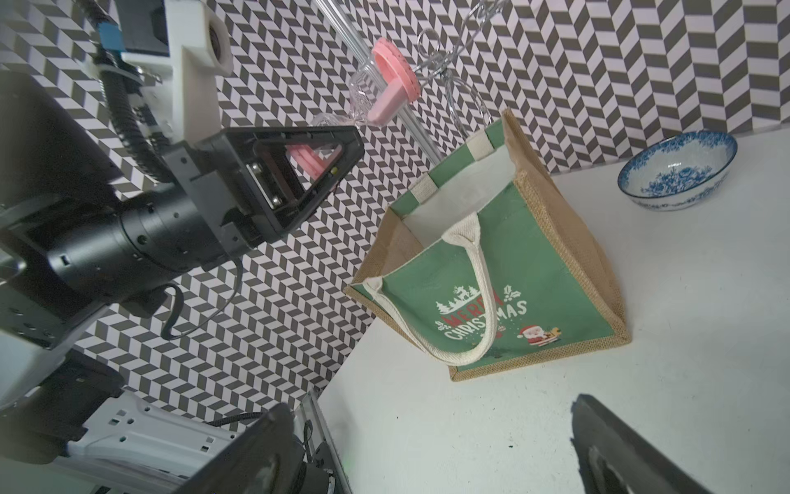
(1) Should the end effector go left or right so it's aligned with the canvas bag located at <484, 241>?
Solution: right
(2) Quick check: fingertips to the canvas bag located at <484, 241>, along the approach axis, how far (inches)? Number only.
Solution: 7.0
